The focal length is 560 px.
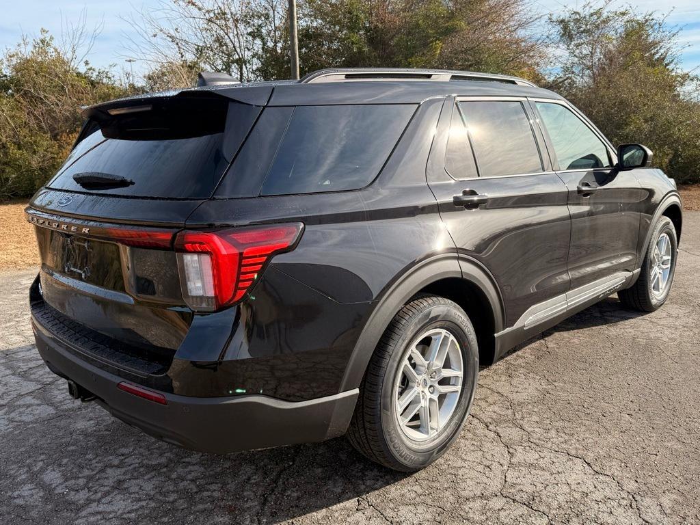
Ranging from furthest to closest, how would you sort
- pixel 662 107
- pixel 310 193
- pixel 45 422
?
1. pixel 662 107
2. pixel 45 422
3. pixel 310 193

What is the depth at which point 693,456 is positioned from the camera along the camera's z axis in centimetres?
267

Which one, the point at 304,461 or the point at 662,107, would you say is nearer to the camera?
the point at 304,461

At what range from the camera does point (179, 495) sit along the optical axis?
2482 mm

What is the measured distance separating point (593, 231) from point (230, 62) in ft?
49.6

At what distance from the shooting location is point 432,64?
16.2m

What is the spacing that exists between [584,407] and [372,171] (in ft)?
6.29

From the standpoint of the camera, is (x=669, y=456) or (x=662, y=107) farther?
(x=662, y=107)

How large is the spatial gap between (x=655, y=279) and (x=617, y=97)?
464 inches

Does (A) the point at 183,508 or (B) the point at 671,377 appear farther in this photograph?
(B) the point at 671,377

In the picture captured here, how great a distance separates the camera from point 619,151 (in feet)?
13.6

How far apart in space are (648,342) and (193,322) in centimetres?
356

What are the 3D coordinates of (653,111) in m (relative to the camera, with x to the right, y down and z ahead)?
(7.73, -3.86, 14.22)

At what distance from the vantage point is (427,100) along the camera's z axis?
2.72 m

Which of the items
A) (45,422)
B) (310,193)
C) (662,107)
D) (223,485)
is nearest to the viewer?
(310,193)

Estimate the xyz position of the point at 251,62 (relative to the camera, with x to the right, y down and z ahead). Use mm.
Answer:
(-2964, -6041, 16844)

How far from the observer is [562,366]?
375cm

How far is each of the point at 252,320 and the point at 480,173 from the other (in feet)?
5.06

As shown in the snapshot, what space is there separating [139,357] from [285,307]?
0.63m

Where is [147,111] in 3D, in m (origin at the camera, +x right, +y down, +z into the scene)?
(-0.85, -0.64, 2.36)

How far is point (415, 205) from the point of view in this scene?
2.46 m

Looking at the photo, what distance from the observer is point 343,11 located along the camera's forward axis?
15969 mm

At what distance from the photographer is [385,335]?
2361 mm
